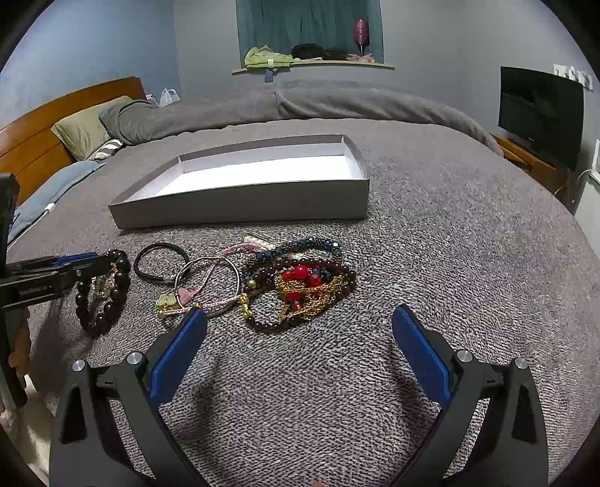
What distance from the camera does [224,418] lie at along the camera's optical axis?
96mm

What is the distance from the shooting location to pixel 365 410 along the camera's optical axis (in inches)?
3.76

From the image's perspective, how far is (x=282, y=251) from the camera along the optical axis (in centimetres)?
16.7

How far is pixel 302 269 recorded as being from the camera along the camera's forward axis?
0.477 ft

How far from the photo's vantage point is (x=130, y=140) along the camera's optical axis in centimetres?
89.5

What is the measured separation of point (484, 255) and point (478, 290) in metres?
0.039

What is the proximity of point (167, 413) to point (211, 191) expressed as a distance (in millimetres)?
174

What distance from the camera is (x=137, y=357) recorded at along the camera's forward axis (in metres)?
0.061

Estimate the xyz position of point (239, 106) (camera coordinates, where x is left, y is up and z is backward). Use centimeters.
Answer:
(22.2, 53.1, -74.9)

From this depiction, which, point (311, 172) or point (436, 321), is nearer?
point (436, 321)

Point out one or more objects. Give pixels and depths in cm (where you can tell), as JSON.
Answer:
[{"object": "grey blanket", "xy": [450, 263], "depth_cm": 14.8}, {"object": "black hair band", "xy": [159, 263]}, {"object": "TV", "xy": [540, 113]}, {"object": "blue bead strand", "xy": [300, 245]}]

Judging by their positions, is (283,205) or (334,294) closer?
(334,294)

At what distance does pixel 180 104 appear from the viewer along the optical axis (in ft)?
3.569

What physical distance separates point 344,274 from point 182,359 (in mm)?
112

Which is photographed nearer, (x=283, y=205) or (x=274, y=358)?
(x=274, y=358)

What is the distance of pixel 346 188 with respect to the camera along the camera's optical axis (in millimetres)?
180

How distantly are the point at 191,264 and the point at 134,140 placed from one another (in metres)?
1.199

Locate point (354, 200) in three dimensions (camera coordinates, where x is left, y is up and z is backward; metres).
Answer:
(-0.048, 0.037, -0.185)
